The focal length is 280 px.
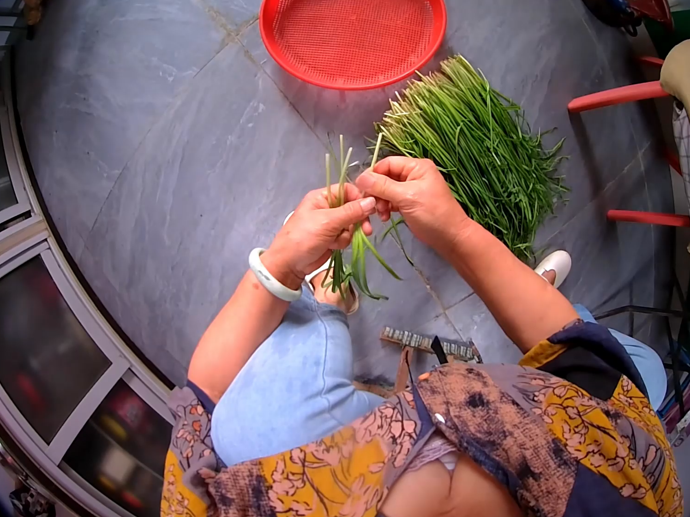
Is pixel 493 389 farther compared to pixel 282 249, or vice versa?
pixel 282 249

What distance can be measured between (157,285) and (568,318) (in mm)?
878

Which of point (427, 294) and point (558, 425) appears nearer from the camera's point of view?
point (558, 425)

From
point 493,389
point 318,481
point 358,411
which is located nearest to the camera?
point 318,481

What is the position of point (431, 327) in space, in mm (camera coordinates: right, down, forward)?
(212, 170, 664)

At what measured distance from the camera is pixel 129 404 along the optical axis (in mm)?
623

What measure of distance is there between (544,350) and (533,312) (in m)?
0.048

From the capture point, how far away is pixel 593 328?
0.200 m

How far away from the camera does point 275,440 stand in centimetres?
16.9

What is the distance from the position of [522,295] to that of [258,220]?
1.674 feet

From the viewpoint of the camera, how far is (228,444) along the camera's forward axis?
0.550ft

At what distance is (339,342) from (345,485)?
171mm

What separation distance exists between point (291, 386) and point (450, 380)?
0.453 feet

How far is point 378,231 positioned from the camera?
582 mm

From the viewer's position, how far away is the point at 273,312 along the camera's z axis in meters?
0.309

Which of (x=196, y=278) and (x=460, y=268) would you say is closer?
(x=460, y=268)

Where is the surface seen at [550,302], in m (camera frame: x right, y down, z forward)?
(0.226, 0.052, 0.251)

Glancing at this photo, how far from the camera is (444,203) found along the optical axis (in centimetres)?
27.0

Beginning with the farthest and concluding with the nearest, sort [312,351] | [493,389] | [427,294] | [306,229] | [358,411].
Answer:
[427,294] > [306,229] > [312,351] > [358,411] > [493,389]

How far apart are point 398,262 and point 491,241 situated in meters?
0.335

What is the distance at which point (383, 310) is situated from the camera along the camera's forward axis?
65.4 cm

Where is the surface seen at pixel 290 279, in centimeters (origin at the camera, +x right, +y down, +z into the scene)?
(-6.1, 2.4, 31.5)

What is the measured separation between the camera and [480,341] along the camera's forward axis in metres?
0.680
